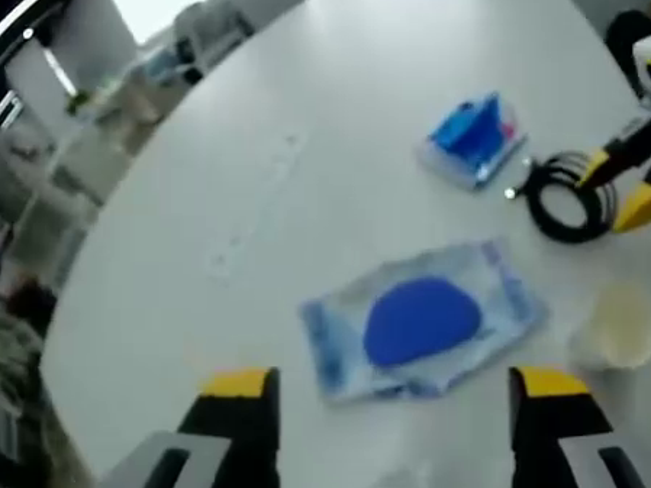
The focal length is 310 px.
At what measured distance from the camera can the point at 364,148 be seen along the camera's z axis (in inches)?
20.31

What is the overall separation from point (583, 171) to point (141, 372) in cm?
80.1

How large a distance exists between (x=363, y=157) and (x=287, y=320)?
0.962 feet

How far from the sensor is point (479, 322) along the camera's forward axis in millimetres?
265

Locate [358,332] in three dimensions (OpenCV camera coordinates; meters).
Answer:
(0.034, 0.096, 0.323)

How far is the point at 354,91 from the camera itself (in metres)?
0.67

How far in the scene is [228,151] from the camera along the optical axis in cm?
78.6

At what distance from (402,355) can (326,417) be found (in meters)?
0.11

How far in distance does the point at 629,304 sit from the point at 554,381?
0.537ft

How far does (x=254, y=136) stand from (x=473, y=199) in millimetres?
591

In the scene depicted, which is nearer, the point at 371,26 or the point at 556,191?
the point at 556,191

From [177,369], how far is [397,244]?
400 mm

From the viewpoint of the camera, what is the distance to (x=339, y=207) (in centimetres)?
45.8

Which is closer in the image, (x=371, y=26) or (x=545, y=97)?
(x=545, y=97)

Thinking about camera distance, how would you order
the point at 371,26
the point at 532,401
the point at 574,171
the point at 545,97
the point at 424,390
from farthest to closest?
the point at 371,26 > the point at 545,97 > the point at 574,171 > the point at 424,390 > the point at 532,401

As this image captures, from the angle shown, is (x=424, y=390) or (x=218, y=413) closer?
(x=218, y=413)

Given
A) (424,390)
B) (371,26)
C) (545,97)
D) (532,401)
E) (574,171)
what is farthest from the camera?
(371,26)

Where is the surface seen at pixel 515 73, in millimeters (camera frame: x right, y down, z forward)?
(365, -355, 464)

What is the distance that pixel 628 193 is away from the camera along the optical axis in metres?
0.24

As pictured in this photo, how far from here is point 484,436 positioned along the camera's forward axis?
211 millimetres

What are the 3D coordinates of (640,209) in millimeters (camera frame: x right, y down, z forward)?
(216, -26, 129)

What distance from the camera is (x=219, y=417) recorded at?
80mm

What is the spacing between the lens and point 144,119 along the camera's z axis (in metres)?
2.57
